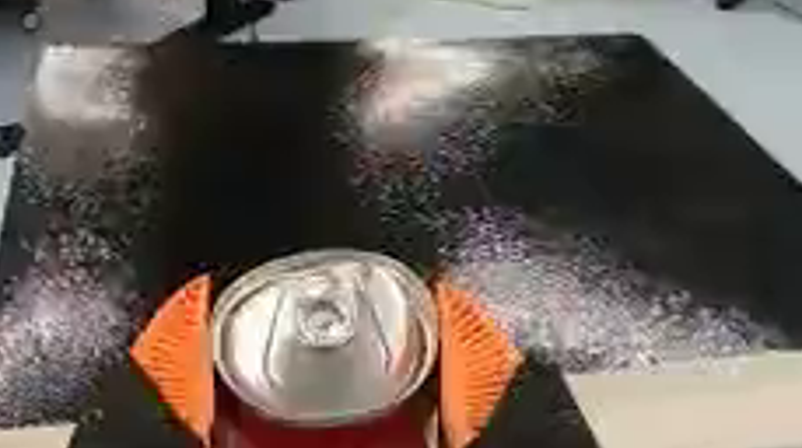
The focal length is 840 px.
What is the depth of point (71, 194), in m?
0.463
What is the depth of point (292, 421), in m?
0.167
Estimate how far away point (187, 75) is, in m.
0.587
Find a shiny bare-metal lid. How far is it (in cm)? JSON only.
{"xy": [323, 334], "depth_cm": 17.7}
